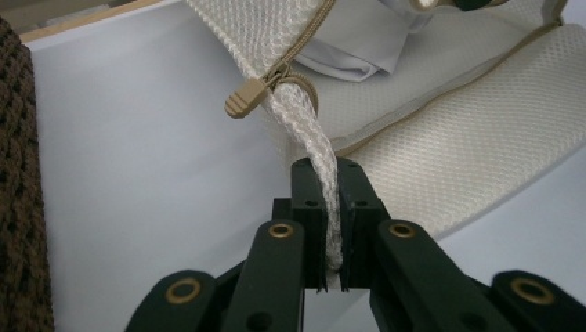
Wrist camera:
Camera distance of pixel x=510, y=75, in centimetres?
19.4 cm

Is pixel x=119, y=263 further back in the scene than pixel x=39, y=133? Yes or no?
no

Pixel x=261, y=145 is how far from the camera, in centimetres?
18.2 cm

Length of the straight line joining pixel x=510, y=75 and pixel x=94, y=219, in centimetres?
26.4 cm

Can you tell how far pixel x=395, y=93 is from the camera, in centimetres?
20.9 cm

